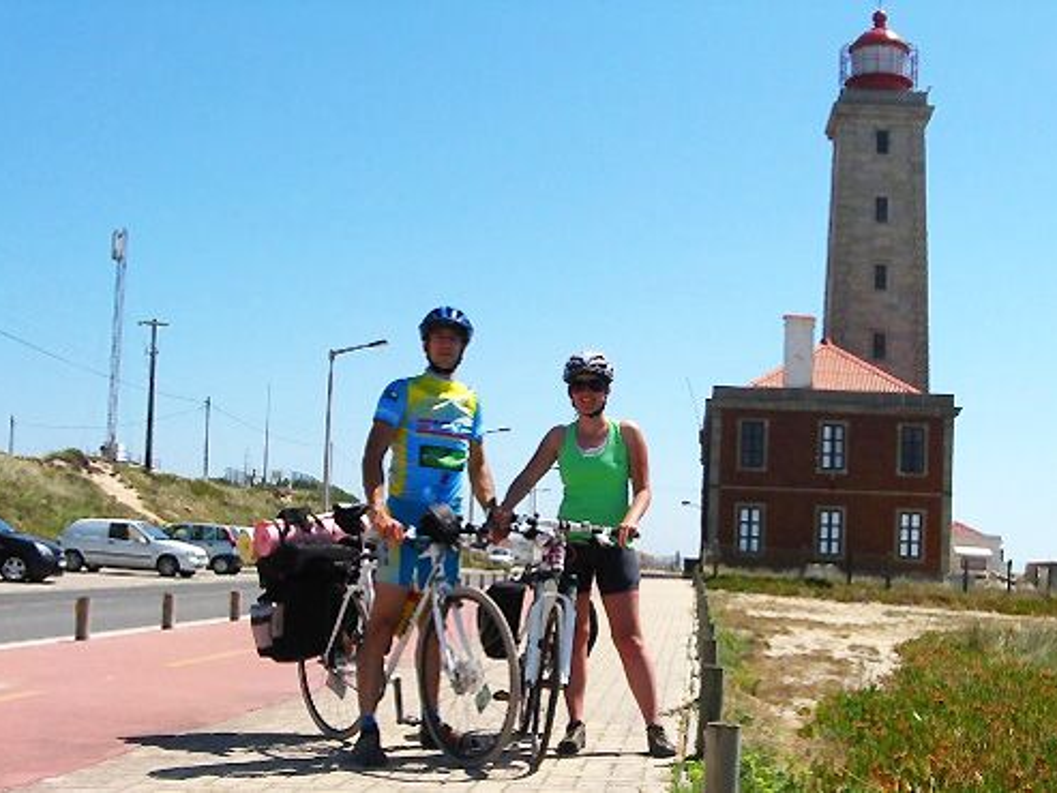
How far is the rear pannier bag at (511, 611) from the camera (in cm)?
827.3
